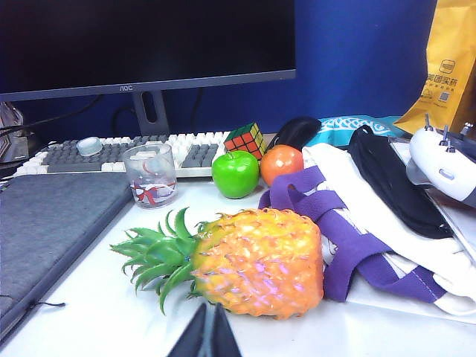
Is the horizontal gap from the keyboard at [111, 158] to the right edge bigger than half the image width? yes
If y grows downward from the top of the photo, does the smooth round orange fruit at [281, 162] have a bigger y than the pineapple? no
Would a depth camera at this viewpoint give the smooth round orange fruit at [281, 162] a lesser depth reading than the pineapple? no
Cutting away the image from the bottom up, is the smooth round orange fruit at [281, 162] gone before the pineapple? no
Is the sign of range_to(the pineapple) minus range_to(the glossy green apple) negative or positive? negative
